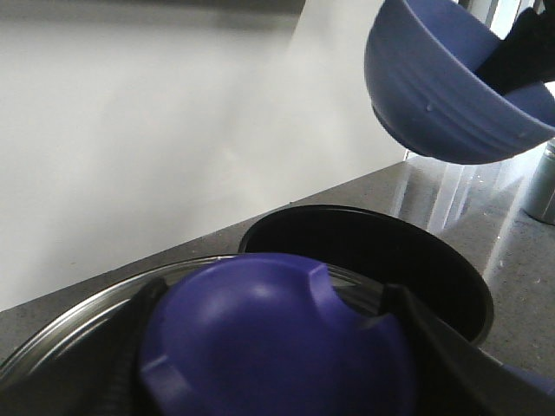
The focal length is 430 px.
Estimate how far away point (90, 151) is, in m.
0.397
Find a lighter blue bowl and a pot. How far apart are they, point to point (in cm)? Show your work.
Lighter blue bowl: pixel (451, 82), depth ≈ 23.5 cm
Pot: pixel (365, 259), depth ≈ 39.2 cm
Offset in the image plane ≈ 12.3 cm
Depth offset = 39.2 − 23.5 = 15.7 cm
Straight-line distance = √(offset in the image plane² + depth offset²) = √(12.3² + 15.7²) = 19.9 cm
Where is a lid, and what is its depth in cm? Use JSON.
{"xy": [78, 326], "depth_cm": 22.0}
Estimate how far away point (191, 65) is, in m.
0.438
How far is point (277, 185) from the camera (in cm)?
62.2
